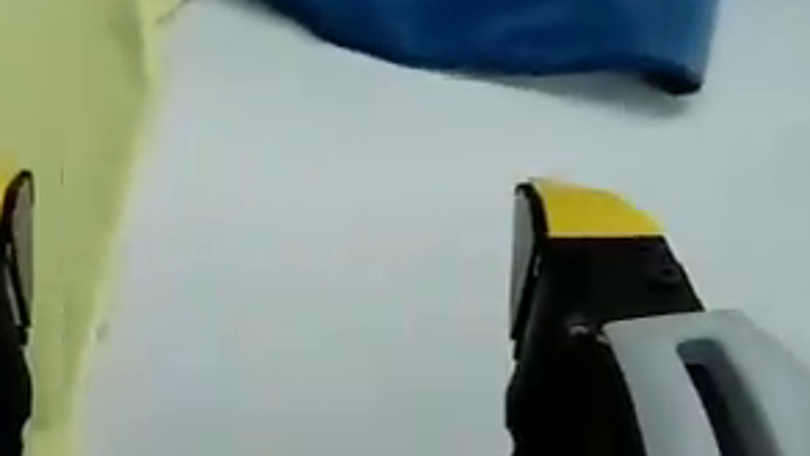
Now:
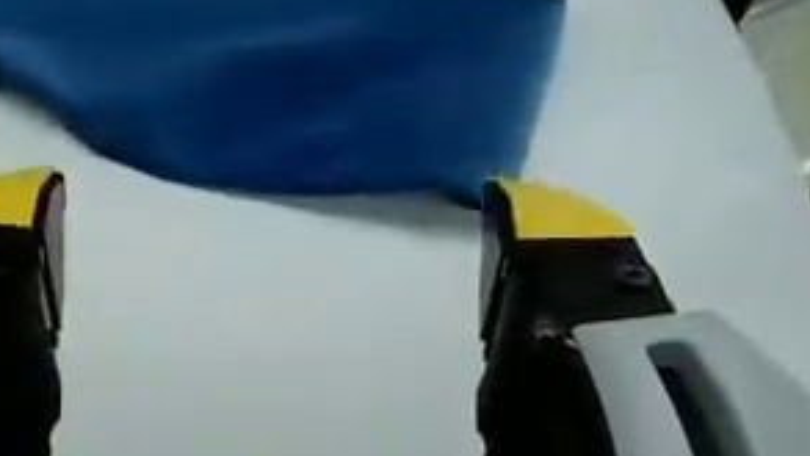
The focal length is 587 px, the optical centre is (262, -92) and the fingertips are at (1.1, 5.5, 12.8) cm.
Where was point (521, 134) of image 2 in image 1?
[704, 37]
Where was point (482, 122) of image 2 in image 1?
[672, 23]
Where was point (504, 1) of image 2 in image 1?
out of view
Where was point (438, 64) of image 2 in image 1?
out of view
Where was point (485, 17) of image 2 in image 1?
out of view
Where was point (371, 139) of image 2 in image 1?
[579, 32]
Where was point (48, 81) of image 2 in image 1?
out of view
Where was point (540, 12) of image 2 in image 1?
out of view
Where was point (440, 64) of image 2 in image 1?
out of view
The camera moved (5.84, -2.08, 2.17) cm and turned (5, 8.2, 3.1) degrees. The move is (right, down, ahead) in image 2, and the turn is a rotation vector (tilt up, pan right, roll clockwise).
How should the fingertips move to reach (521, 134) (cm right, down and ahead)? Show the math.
In image 1: (704, 37)
Lens distortion: too large to triangulate
Estimated depth ≈ 16.8 cm
Right of the camera ≈ 8.5 cm
Down from the camera ≈ 7.4 cm
Offset = (right, down, depth) - fingertips = (8.5, 7.4, 16.8) - (1.1, 5.5, 12.8) = (7.4, 1.9, 4.0) cm
Between the fingers? no
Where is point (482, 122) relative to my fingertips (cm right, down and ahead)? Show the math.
In image 1: (672, 23)
Lens distortion: too large to triangulate
Estimated depth ≈ 17.5 cm
Right of the camera ≈ 7.3 cm
Down from the camera ≈ 7.1 cm
Offset = (right, down, depth) - fingertips = (7.3, 7.1, 17.5) - (1.1, 5.5, 12.8) = (6.2, 1.6, 4.7) cm
Between the fingers? no
